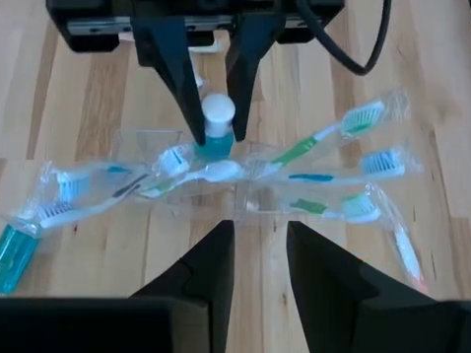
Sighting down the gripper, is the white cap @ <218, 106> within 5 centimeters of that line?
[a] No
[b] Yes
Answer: b
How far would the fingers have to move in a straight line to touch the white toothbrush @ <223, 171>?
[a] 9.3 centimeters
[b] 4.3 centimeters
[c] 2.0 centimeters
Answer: a
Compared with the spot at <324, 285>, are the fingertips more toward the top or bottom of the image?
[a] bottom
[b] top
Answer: b
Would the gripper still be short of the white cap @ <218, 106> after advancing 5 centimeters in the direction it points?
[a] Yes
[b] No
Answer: a
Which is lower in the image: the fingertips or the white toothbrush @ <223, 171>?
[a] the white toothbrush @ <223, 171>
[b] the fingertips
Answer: b
